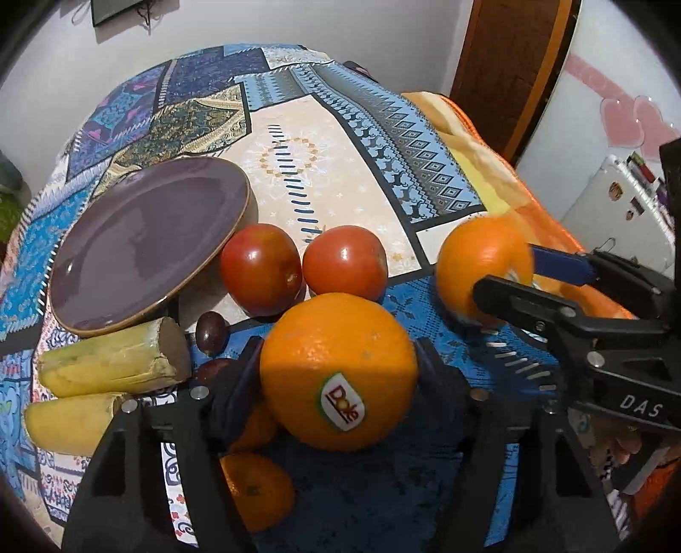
i need the depth for point [387, 103]
Use a full sentence.
Answer: The z-distance from the camera to point [387, 103] is 9.4 in.
Which of these two is further from the camera: point [291, 344], point [219, 143]? Use a full sentence.
Answer: Of point [291, 344] and point [219, 143], the one farther from the camera is point [219, 143].
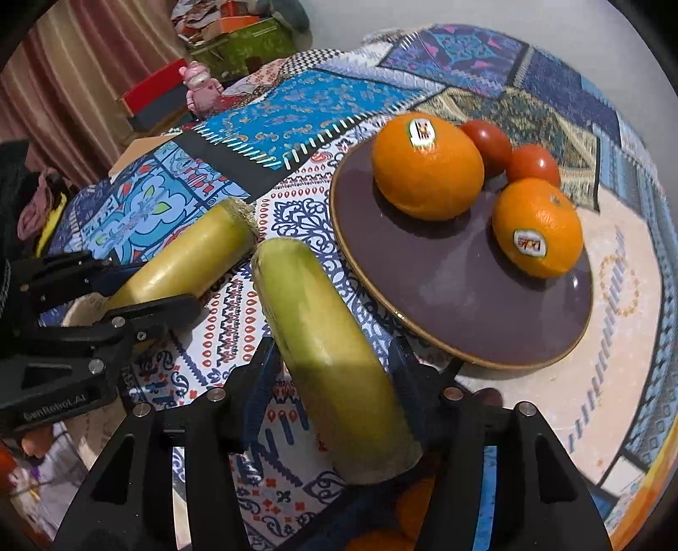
i need the depth for point [127, 275]
Use a full sentence.
Answer: The z-distance from the camera to point [127, 275] is 4.8 in.
Which of these two is further from the camera: point [224, 396], point [313, 456]? Use a full sentence.
Answer: Of point [224, 396] and point [313, 456], the one farther from the camera is point [313, 456].
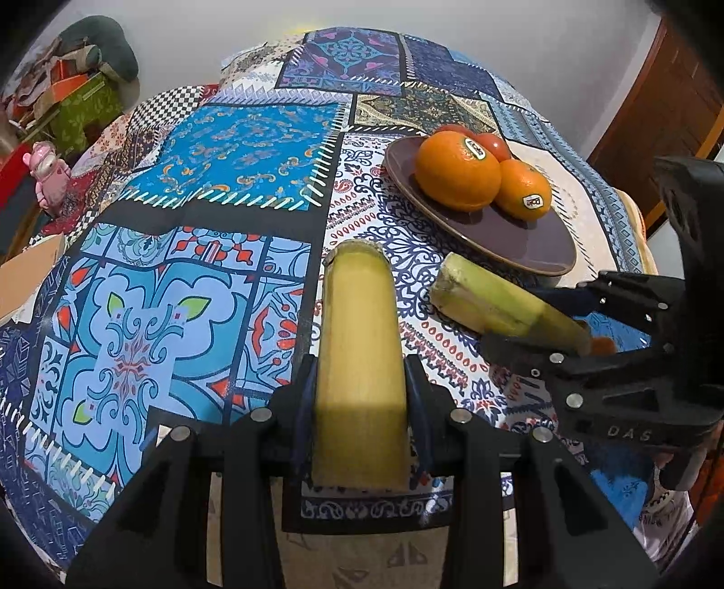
i need the depth for point [201, 110]
Use a full sentence.
Answer: The z-distance from the camera to point [201, 110] is 11.5 in.
Which of these two is further from the camera: point [475, 276], point [422, 164]? Use a full sentence.
Answer: Of point [475, 276] and point [422, 164], the one farther from the camera is point [422, 164].
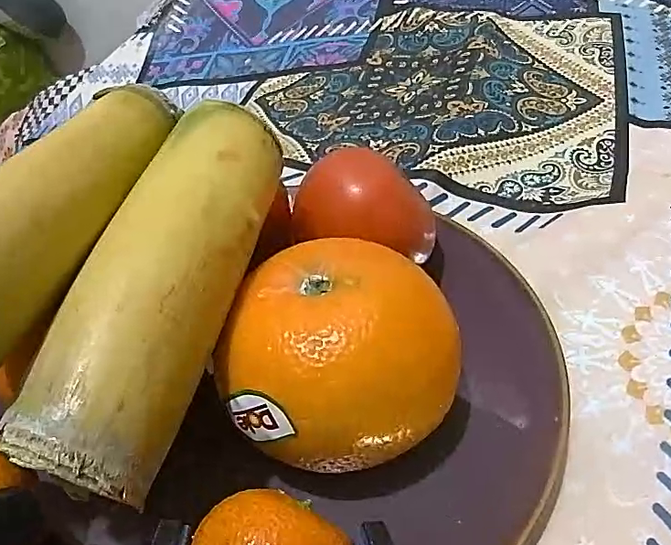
i need the depth for point [174, 17]
Use a full sentence.
Answer: The z-distance from the camera to point [174, 17] is 17.9 in.
Which of these two is further from the camera: point [64, 519], point [303, 158]? Use a full sentence.
Answer: Of point [64, 519] and point [303, 158], the one farther from the camera is point [303, 158].
